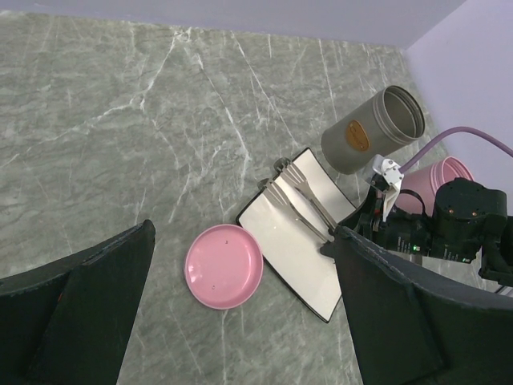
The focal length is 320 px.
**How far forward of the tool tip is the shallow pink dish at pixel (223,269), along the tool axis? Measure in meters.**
About 0.118 m, forward only.

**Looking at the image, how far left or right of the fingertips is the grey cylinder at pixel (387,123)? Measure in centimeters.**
I'd say 21.3 cm to the right.

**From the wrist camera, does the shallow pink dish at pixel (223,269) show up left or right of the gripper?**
Left!

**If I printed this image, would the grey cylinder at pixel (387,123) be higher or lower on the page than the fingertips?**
In the image, the grey cylinder at pixel (387,123) appears higher than the fingertips.

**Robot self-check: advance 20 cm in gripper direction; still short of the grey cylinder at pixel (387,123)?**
yes

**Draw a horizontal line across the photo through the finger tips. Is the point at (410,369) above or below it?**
In the photo, the point at (410,369) is below the finger tips.

